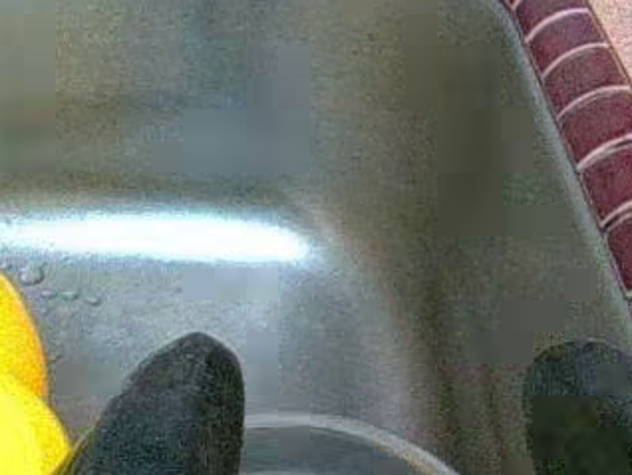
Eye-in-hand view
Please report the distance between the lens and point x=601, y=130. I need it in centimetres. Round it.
Close to 18 cm.
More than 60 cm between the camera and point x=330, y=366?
No
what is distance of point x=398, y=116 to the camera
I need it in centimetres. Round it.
That's 26 cm.
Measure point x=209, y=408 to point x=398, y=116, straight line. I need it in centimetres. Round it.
19 cm
